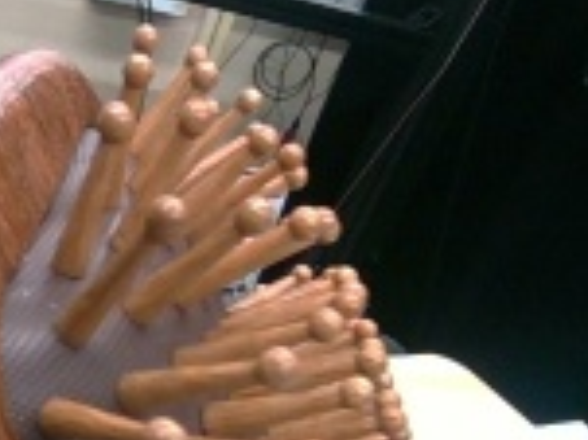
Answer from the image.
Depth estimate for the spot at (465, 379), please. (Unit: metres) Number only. 0.570
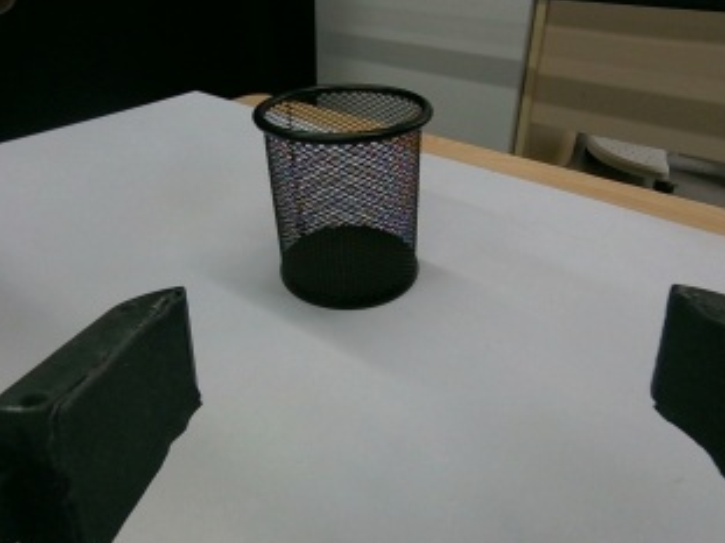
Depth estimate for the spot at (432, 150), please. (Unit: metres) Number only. 0.519
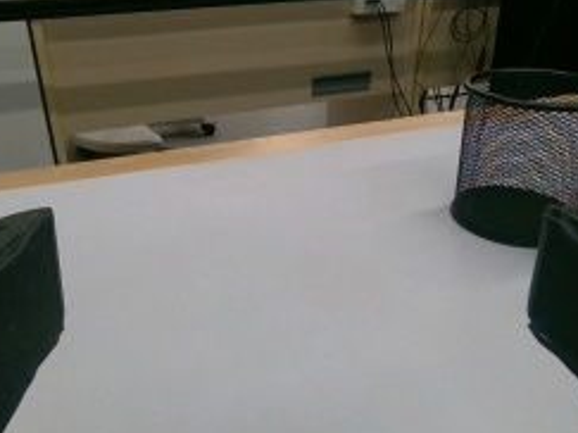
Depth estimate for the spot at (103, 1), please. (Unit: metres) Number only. 1.024
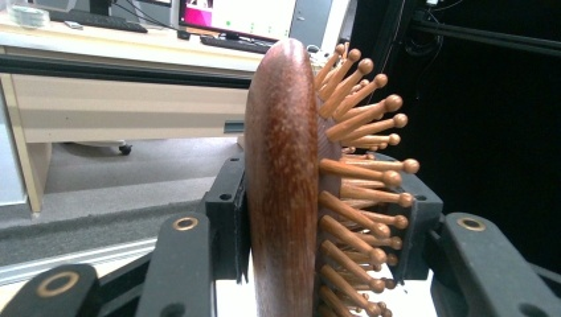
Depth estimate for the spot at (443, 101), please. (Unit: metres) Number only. 1.212
